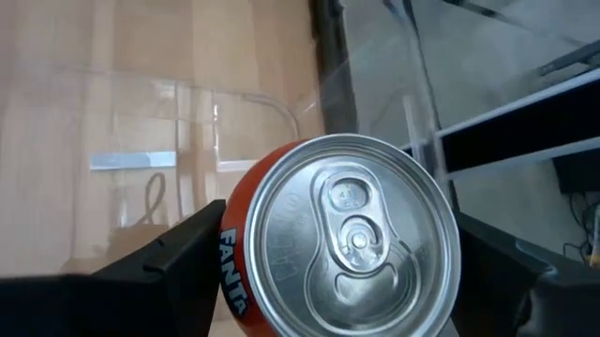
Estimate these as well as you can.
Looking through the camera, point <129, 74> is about 7.3 in away.
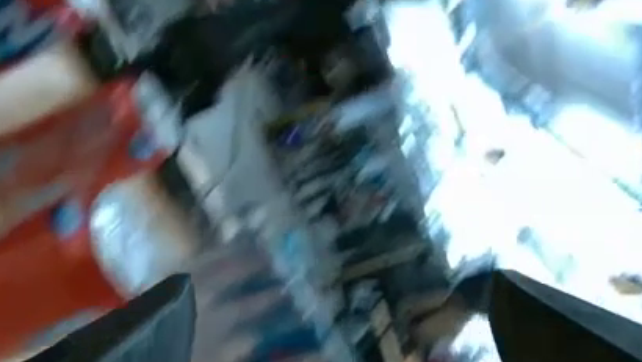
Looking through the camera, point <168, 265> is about 21.7 in away.
